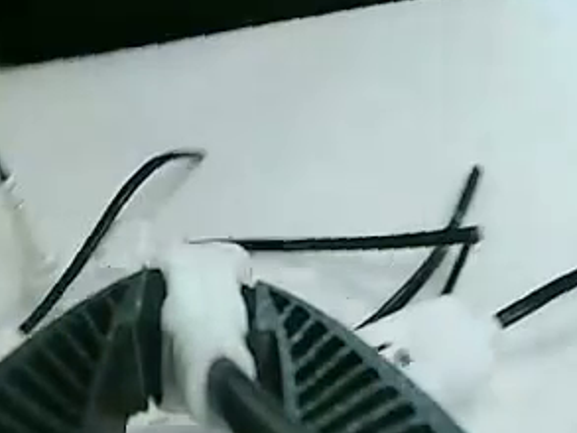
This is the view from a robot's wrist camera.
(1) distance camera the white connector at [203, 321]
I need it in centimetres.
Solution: about 13 centimetres
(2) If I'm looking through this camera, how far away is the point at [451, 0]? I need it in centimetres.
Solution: about 46 centimetres
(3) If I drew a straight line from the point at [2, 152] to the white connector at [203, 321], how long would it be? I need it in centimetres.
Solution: about 36 centimetres
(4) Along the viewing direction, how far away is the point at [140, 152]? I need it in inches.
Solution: about 17 inches
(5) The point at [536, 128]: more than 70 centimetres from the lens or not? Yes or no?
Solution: no
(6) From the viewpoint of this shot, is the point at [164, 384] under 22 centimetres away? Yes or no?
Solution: yes
